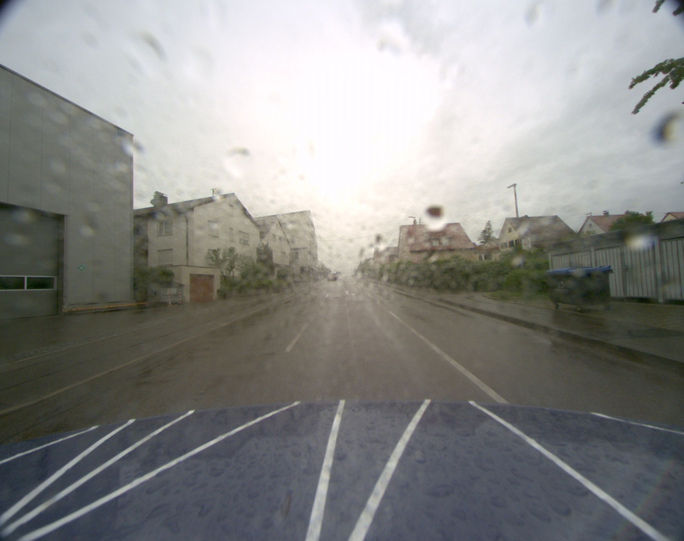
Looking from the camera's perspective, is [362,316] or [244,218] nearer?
[362,316]

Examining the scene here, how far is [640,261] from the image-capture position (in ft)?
24.6

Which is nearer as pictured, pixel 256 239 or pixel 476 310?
pixel 476 310

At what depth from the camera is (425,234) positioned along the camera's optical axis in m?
42.1

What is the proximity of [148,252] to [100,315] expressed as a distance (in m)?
12.7

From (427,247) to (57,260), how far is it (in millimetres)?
39531

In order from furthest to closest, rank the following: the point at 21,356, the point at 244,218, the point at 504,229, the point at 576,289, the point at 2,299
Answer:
the point at 504,229, the point at 244,218, the point at 2,299, the point at 576,289, the point at 21,356

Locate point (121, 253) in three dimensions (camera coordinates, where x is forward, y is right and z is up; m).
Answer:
(15.02, -13.13, 0.99)

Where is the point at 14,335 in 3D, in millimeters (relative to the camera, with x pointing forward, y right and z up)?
(7873, -10211, -2033)

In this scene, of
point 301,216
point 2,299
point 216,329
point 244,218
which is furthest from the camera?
point 301,216

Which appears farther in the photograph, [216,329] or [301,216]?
[301,216]

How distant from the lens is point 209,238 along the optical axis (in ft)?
78.1

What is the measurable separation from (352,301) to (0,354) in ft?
40.1

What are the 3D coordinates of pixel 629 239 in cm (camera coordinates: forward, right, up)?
(778, 888, 95)

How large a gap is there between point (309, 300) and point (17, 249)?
13.8 m

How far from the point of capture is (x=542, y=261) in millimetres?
18452

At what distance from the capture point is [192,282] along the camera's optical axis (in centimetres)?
1891

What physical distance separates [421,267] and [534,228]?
113 ft

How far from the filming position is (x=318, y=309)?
39.9 ft

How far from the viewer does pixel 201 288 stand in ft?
64.5

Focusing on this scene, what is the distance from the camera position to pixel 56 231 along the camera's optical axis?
1268 centimetres

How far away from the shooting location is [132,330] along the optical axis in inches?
326

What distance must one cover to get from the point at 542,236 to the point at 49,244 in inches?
2185
